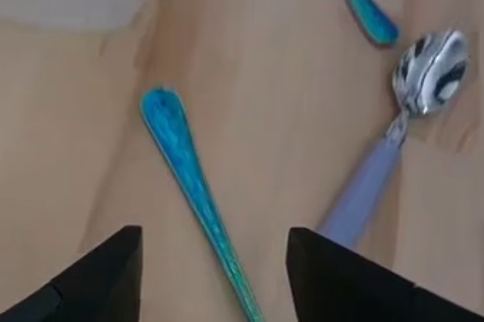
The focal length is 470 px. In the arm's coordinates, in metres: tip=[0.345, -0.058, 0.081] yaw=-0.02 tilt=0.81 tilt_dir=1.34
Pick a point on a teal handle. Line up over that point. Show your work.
Teal handle: at (202, 204)
Going straight down, the gripper lands at: (158, 308)
Error right in the image ~ 0.017 m
Error up in the image ~ 0.044 m
Image right, in the arm's axes = (cos(yaw), sin(yaw)) = (cos(-0.02), sin(-0.02)) = (1.000, -0.020)
Image up, in the arm's axes = (-sin(yaw), cos(yaw)) = (0.020, 1.000)
Move = error right * image right + error up * image up = 0.017 * (1.000, -0.020) + 0.044 * (0.020, 1.000) = (0.018, 0.044) m
Goal = tip + move = (0.345, -0.058) + (0.018, 0.044) = (0.363, -0.014) m
Distance to move = sqrt(0.018**2 + 0.044**2) = 0.048 m
Lined up before moving (within 0.02 m)? 0.048 >= 0.02, so no
